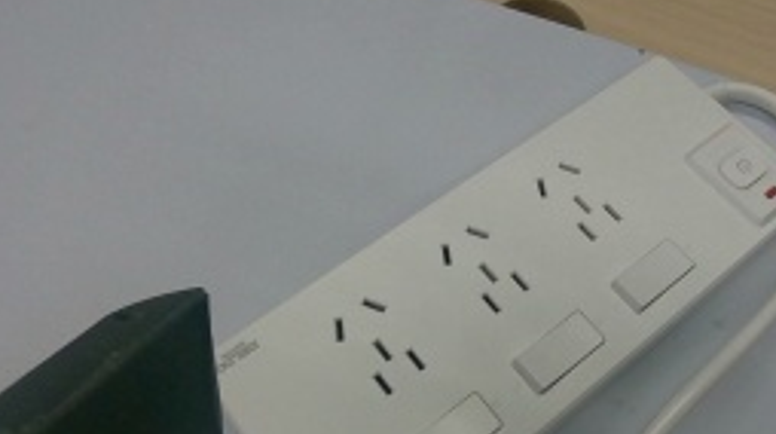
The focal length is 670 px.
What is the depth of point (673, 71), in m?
0.268
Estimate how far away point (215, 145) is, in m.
0.273
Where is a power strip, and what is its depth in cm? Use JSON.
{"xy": [407, 374], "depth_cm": 20.8}
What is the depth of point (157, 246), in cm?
25.2
